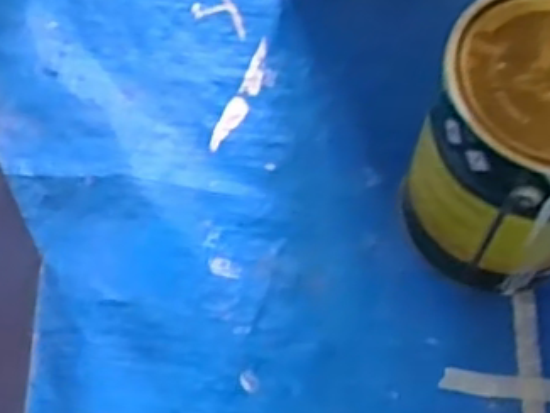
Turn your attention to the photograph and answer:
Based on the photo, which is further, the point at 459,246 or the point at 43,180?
the point at 43,180

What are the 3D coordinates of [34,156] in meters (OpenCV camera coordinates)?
(-0.213, -0.044, 0.842)

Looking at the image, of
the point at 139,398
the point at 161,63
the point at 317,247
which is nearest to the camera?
the point at 139,398

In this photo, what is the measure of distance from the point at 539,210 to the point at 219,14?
400mm

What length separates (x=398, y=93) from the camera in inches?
34.88

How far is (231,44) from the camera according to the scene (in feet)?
3.01

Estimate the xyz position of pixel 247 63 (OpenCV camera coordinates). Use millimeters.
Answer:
(-26, -135, 908)

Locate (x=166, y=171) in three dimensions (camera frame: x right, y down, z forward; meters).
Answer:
(-0.097, -0.031, 0.845)

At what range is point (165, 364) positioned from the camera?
2.459ft

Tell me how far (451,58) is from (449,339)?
235mm

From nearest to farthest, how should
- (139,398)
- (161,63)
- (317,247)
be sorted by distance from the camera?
(139,398) → (317,247) → (161,63)

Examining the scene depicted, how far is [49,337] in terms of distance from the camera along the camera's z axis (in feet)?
2.54

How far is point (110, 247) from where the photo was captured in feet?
2.61

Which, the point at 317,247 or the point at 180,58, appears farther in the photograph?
the point at 180,58

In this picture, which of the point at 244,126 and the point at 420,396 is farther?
the point at 244,126

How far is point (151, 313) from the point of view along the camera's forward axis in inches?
30.12

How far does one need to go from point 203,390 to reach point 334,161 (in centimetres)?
24.2

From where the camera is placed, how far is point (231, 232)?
81.5 cm

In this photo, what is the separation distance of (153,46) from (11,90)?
13.9cm

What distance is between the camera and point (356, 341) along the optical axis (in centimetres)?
78.0

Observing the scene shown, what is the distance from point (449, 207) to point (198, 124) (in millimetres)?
256

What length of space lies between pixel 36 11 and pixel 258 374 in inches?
16.49

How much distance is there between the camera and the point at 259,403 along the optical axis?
756 millimetres
